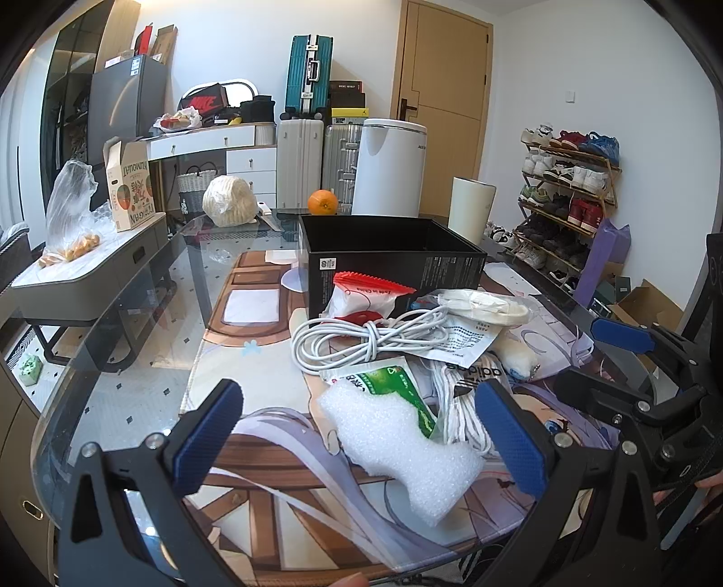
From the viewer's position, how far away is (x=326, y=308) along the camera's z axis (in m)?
0.235

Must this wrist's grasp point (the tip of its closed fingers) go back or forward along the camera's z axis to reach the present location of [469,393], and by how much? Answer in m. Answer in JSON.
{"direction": "forward", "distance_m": 0.034}

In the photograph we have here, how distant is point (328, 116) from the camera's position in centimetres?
155.3

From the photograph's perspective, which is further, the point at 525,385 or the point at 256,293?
the point at 256,293

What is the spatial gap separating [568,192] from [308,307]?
178.1cm

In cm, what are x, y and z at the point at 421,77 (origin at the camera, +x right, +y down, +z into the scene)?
(52.5, -188.7, 175.3)

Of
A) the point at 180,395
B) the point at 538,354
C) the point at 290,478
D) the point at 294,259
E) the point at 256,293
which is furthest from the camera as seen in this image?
the point at 294,259

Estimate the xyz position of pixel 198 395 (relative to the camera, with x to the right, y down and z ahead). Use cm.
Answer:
(-11.7, 6.9, 16.7)

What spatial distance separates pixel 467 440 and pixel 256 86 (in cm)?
236.9

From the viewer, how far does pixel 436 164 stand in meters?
2.233

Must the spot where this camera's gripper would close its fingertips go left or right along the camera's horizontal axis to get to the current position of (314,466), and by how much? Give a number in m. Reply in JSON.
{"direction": "left", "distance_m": 0.026}

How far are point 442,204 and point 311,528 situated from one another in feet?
8.862

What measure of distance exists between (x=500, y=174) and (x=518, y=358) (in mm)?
2440

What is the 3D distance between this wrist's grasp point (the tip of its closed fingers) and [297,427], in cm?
6.8

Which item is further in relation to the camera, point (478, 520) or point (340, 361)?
point (340, 361)

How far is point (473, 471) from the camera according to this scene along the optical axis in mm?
99

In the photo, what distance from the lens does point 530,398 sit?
19.2cm

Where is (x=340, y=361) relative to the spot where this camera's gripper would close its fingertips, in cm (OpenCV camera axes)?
(-1.4, 1.0, 7.1)

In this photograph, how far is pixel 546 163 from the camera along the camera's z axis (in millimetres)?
1262

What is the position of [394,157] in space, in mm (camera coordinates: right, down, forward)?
(64, -269, 471)

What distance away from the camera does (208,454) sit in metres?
0.070

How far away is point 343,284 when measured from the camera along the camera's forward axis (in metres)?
0.202

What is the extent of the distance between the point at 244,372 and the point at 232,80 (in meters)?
2.311

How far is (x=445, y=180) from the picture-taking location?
2.338m

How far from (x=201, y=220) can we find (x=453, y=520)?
2.165 ft

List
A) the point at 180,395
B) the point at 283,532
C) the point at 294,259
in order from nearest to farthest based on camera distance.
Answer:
the point at 283,532 < the point at 180,395 < the point at 294,259
